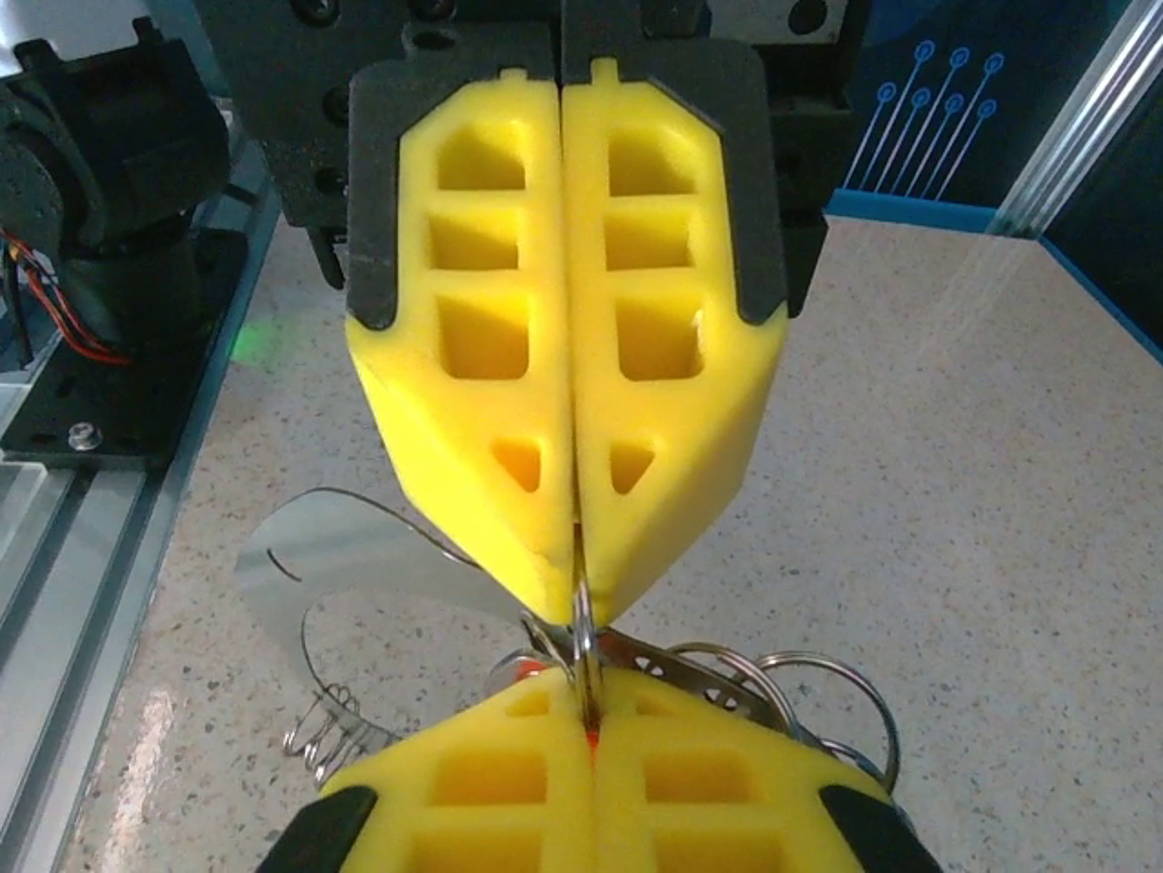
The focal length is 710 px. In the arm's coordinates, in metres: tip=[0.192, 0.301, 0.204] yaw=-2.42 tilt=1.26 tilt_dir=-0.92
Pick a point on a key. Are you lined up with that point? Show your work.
Key: at (586, 670)
Where the gripper would land if lowered vertically: (594, 708)
Error right in the picture ≈ -0.005 m
Error up in the picture ≈ -0.004 m
Picture right, in the arm's axes = (cos(yaw), sin(yaw)) = (cos(-2.42), sin(-2.42)) = (-0.751, -0.661)
Picture up, in the arm's axes = (-sin(yaw), cos(yaw)) = (0.661, -0.751)
Move = error right × picture right + error up × picture up = -0.005 × (-0.751, -0.661) + (-0.004) × (0.661, -0.751) = (0.001, 0.006) m
New position = tip + move = (0.192, 0.301) + (0.001, 0.006) = (0.193, 0.307) m
Length of the move = √(0.001² + 0.006²) = 0.006 m
Lined up (within 0.02 m)? 0.006 < 0.02, so yes
